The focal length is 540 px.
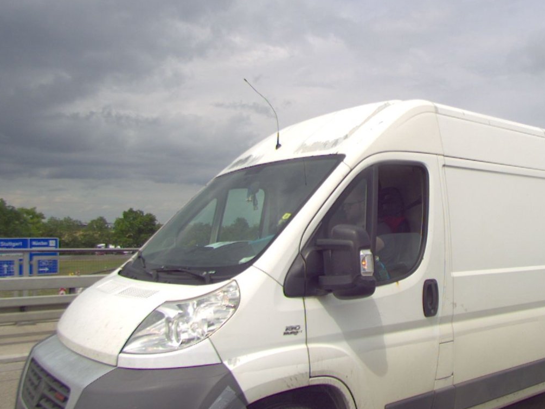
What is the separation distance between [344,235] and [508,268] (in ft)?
4.82

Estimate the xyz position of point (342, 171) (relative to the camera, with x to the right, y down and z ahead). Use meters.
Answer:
(0.41, -0.18, 3.07)

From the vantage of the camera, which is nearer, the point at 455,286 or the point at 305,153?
the point at 455,286

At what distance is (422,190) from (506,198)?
61 cm

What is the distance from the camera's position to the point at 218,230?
4.56m

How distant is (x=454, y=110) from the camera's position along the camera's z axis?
3598mm

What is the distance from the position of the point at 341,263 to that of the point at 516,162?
188cm

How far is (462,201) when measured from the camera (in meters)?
3.44

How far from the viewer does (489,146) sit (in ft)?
12.2

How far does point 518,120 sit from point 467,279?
144 cm

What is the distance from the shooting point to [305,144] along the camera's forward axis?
4.19m

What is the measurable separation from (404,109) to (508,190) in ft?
3.25

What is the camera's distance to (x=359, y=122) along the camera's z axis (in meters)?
3.87

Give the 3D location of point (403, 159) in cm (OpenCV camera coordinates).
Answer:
(81, -27, 325)

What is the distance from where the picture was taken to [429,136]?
3409 millimetres

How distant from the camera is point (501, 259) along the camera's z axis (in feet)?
11.8

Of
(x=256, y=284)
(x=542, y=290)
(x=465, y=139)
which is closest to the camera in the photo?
(x=256, y=284)

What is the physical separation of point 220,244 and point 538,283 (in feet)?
8.23

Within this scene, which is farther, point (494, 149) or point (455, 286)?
point (494, 149)

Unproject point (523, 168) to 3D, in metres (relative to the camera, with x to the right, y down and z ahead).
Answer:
(1.90, -0.27, 3.90)

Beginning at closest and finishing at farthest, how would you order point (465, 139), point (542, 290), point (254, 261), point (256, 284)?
point (256, 284) < point (254, 261) < point (465, 139) < point (542, 290)

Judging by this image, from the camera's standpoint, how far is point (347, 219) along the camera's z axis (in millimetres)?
2983

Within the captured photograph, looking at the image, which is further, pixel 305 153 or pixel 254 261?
pixel 305 153
